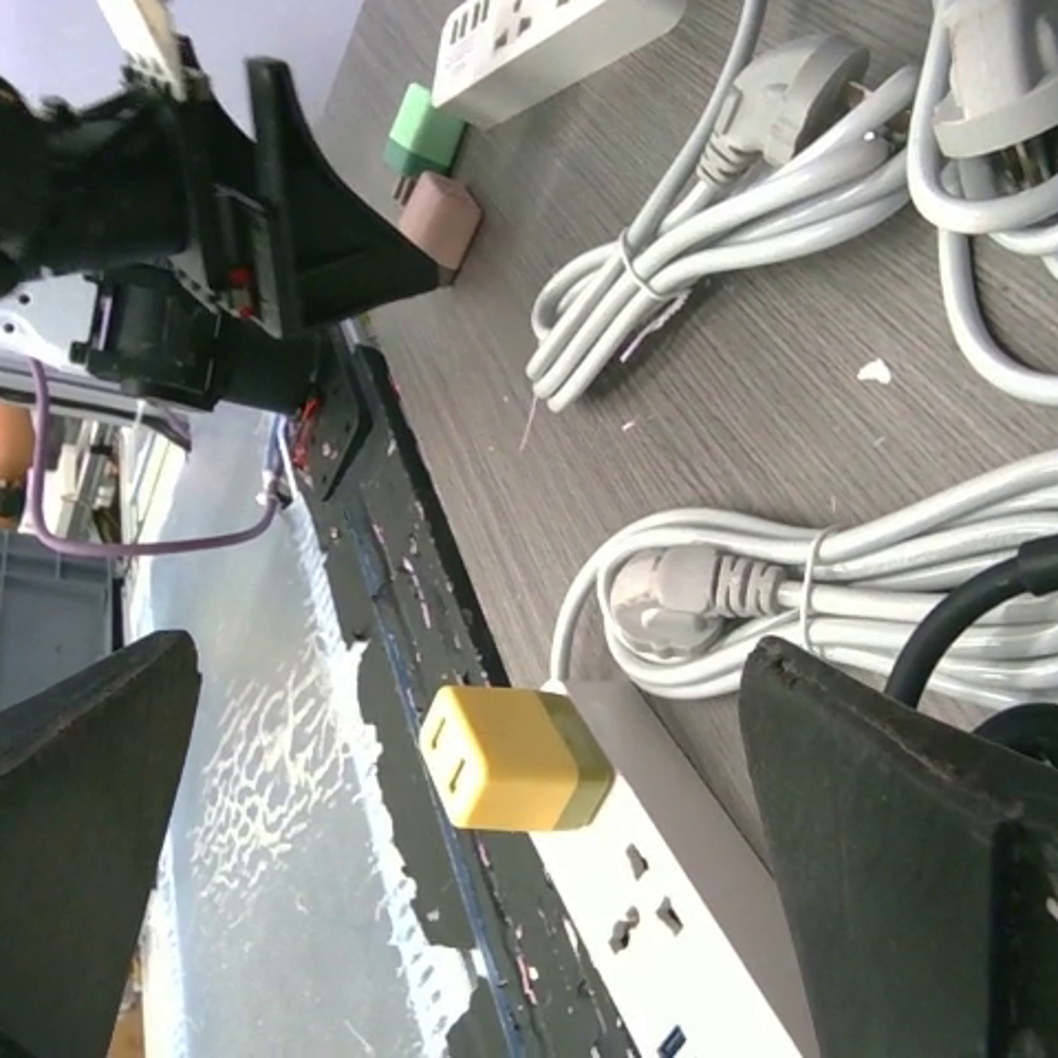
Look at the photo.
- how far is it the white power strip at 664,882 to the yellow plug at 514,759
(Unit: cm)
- About 5.2 cm.
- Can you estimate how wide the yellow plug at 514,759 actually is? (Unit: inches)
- Around 2.1 in across.
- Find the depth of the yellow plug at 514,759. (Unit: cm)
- 26.9 cm or so.
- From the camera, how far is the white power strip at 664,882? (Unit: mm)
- Approximately 259 mm.
